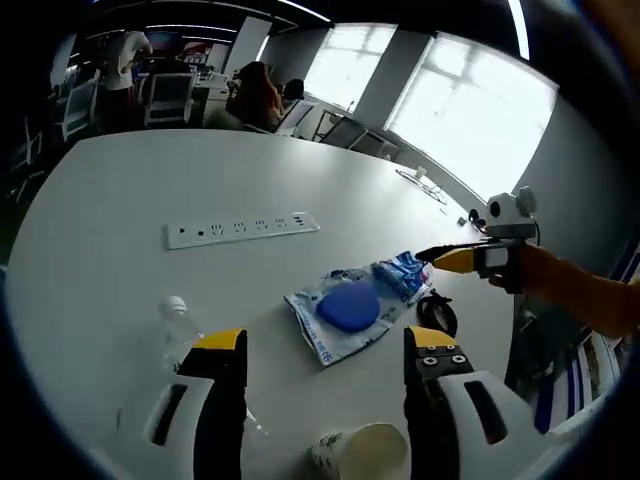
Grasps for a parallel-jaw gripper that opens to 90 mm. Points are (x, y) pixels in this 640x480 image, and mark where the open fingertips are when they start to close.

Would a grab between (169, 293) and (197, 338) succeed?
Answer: Yes

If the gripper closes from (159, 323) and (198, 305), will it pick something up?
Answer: Yes

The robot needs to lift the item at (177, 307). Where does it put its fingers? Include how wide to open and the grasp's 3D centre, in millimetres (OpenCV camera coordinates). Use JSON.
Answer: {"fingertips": [[164, 321], [196, 310]], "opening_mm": 44, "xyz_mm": [-164, 87, 185]}

